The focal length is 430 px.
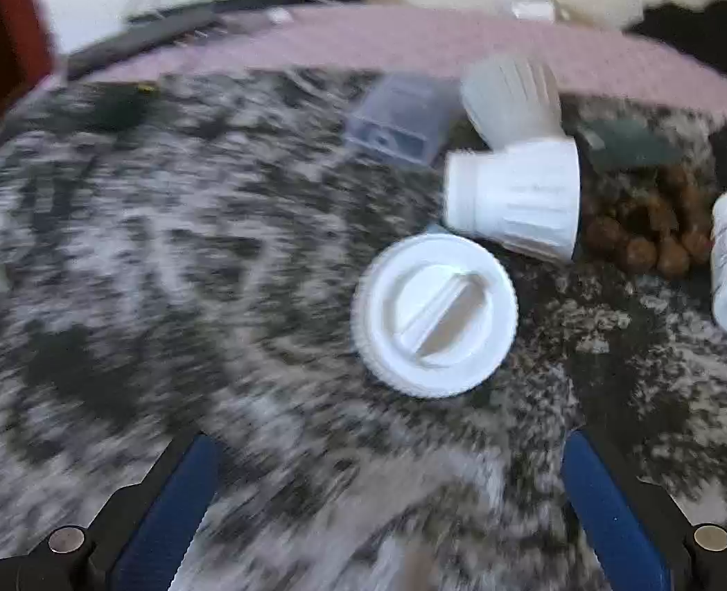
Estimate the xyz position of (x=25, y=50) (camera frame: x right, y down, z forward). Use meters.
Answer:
(-0.568, -0.402, 0.551)

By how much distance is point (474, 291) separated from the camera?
159 mm

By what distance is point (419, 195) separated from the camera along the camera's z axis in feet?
0.774

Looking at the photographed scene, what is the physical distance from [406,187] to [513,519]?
16.8cm

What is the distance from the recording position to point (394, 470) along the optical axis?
0.520ft

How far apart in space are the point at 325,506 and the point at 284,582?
32mm

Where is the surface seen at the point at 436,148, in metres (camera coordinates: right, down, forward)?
(0.039, -0.079, 0.242)

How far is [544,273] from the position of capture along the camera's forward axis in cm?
20.4

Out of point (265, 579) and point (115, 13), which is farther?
point (115, 13)

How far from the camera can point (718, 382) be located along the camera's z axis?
16.5cm

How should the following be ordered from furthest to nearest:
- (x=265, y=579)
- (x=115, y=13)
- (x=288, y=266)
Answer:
(x=115, y=13) → (x=288, y=266) → (x=265, y=579)

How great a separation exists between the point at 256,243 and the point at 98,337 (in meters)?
0.089

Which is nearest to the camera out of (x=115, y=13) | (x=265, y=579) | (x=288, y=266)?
(x=265, y=579)

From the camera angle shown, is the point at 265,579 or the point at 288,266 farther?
the point at 288,266

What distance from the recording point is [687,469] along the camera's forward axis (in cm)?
14.6

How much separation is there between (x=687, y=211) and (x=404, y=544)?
0.215 meters

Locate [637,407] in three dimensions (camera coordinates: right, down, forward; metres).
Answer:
(0.114, 0.047, 0.167)

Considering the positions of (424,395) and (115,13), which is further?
(115,13)

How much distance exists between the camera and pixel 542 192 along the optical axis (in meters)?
0.176

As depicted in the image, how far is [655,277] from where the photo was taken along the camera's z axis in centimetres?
20.2

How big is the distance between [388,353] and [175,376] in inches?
3.52

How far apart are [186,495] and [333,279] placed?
0.130 m

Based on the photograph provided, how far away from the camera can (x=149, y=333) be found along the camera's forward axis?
0.193 m
